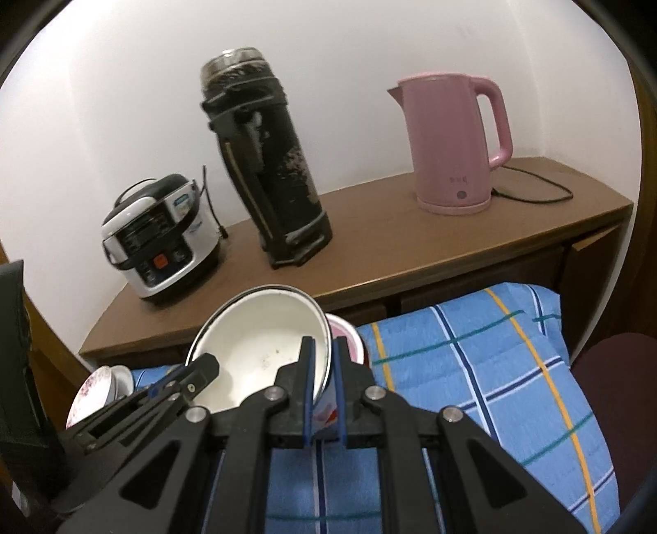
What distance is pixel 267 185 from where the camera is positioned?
1.014 feet

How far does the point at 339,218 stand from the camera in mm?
466

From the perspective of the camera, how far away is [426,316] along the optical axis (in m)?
0.281

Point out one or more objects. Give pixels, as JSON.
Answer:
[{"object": "dark red chair", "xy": [612, 394]}]

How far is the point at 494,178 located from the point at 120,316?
909 millimetres

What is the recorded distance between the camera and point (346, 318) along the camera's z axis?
0.323 meters

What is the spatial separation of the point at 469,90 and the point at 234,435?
45.4 cm

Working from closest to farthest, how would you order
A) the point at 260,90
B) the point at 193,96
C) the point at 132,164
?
1. the point at 260,90
2. the point at 193,96
3. the point at 132,164

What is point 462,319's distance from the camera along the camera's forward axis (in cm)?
25.7

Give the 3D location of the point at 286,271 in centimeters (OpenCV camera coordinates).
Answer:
(-5.1, -1.4, 36.7)

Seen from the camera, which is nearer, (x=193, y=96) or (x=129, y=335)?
(x=129, y=335)

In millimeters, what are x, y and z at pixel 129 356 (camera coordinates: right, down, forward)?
(-380, 150, 377)

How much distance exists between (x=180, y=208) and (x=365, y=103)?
18.82 inches

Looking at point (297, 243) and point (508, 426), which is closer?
point (508, 426)

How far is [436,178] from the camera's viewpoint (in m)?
0.343

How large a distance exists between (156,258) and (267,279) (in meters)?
0.196

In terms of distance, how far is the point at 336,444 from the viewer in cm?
19.6

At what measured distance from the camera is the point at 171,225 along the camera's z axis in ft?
1.157
